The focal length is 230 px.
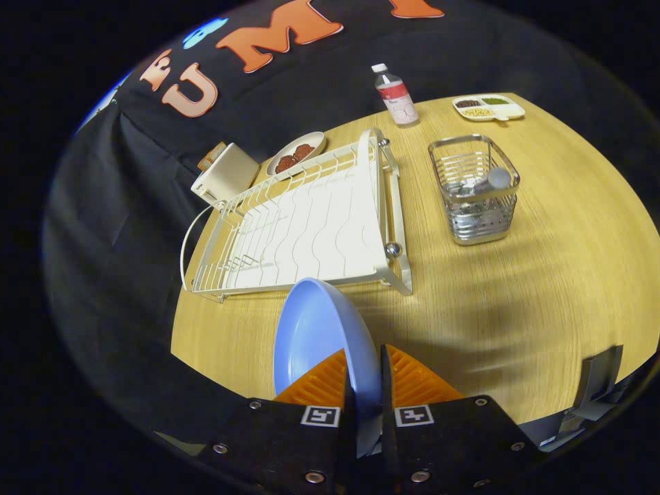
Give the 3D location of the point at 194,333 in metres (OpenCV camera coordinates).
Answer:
(-0.340, 0.226, 0.436)

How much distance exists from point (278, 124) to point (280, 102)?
10.3 cm

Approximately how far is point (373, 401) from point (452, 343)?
0.444 feet

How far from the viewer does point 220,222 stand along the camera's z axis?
1.442ft

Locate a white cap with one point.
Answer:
(379, 68)

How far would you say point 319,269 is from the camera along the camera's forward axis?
0.317 meters

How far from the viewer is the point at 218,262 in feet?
1.659

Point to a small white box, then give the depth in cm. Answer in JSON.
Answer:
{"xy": [226, 173], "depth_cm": 55.1}

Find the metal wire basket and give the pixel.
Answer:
(475, 196)

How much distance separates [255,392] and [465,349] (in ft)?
1.029

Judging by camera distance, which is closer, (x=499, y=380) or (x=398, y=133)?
(x=499, y=380)

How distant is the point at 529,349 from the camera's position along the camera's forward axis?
12.5 centimetres

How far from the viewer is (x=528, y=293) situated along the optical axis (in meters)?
0.153

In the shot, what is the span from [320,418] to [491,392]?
0.604ft

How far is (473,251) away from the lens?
21.0 cm

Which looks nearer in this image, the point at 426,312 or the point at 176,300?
the point at 426,312

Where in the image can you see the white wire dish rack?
[306, 220]

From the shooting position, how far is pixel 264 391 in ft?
0.874

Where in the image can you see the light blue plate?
(315,329)

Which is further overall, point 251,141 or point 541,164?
point 251,141

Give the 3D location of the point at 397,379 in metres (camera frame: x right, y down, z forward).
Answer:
(0.031, 0.075, 0.090)

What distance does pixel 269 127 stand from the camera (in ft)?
2.229

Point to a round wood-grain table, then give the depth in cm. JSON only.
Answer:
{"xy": [538, 289], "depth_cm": 14.7}
